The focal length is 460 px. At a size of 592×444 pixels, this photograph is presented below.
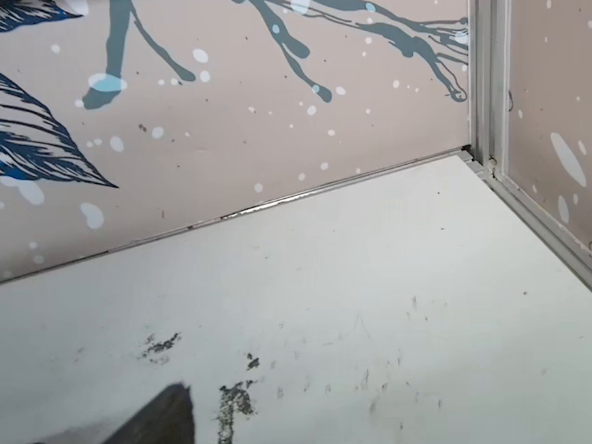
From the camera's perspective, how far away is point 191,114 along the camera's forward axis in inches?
20.49

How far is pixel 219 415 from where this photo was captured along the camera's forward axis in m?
0.358

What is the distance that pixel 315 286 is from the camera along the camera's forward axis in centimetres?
43.0

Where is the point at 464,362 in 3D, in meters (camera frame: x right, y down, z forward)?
(0.123, 0.096, 0.332)

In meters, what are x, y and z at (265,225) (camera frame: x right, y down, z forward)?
(-0.027, 0.001, 0.516)

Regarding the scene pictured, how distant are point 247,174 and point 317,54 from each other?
0.153m

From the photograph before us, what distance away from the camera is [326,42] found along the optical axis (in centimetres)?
49.5

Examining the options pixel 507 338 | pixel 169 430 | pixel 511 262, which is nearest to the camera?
pixel 169 430

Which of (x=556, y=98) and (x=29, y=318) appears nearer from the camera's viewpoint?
(x=556, y=98)

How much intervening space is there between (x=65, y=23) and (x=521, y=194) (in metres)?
0.510

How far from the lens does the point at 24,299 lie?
50.6cm

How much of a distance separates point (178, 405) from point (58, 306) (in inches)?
16.60

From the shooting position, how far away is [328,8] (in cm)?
47.7

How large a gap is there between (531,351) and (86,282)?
402 mm

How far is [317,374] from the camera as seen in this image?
0.359 m

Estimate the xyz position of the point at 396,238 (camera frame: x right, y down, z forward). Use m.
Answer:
(0.100, 0.015, 0.453)

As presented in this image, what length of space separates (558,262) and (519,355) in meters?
0.103

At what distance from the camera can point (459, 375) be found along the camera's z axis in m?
0.326

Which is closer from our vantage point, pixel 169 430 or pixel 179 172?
pixel 169 430

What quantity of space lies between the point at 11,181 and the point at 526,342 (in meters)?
0.494

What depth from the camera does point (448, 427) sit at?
11.90 inches

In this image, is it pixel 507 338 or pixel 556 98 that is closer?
pixel 507 338

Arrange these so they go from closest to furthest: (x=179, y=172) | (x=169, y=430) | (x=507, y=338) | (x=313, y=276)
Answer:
1. (x=169, y=430)
2. (x=507, y=338)
3. (x=313, y=276)
4. (x=179, y=172)
